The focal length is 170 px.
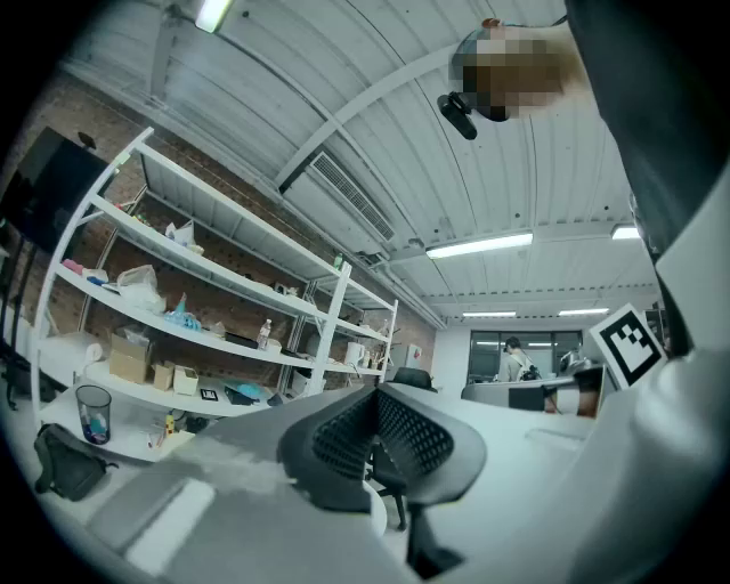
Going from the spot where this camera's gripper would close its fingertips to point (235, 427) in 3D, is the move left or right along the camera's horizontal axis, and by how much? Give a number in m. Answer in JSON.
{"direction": "left", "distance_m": 0.070}

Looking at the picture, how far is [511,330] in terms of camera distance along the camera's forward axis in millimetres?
4016

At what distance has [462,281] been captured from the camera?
9.836 feet

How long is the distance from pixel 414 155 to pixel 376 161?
362mm

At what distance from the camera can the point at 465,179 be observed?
1.35 meters

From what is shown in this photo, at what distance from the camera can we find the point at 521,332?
12.571 ft

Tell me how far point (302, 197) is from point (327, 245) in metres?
0.74

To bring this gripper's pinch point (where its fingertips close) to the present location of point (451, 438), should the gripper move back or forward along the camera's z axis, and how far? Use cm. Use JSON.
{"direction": "back", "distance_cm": 5.6}

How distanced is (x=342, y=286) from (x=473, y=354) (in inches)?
181.30

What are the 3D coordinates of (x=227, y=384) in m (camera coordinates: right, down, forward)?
(-0.974, 0.620, 0.897)

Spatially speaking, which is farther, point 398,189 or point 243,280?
point 398,189

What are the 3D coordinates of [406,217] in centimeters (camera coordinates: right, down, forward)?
(42.8, -90.8, 189.9)

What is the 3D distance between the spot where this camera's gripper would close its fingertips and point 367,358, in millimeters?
1905

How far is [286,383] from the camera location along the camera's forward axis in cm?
157.1

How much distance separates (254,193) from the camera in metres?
1.49

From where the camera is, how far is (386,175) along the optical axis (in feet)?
5.03

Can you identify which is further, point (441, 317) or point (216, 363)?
point (441, 317)

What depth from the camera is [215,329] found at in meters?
0.97

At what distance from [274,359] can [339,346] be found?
1296mm

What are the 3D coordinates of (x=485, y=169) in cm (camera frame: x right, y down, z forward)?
(104.8, -114.2, 118.8)

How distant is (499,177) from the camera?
1.20 m

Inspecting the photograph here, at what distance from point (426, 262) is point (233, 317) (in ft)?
8.88

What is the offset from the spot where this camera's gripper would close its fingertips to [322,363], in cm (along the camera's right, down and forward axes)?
(-40.1, 51.3, 122.2)

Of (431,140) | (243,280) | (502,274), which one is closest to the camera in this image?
(243,280)

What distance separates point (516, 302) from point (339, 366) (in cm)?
339.5

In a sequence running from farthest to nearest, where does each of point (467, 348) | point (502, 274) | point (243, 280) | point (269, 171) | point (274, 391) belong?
point (467, 348)
point (502, 274)
point (269, 171)
point (274, 391)
point (243, 280)

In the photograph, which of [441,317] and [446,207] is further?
[441,317]
